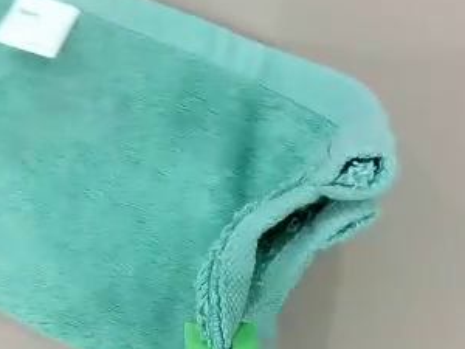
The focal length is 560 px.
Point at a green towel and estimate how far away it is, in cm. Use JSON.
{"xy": [86, 182], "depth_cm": 27.3}
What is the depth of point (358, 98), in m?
0.265
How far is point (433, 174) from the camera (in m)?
0.273
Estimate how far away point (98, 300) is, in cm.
28.1
